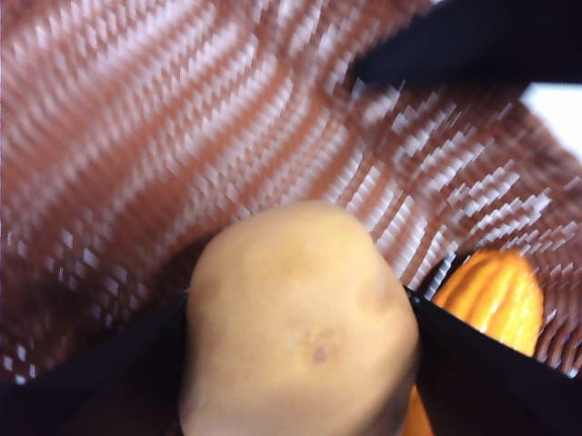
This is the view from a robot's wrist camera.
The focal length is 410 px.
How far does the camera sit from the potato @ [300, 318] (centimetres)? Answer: 8.6
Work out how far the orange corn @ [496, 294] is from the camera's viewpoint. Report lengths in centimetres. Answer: 15.7
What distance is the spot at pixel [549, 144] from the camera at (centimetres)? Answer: 15.5
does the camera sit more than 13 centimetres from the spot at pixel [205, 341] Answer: No.
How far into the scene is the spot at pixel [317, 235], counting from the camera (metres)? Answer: 0.099
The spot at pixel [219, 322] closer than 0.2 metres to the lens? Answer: Yes.
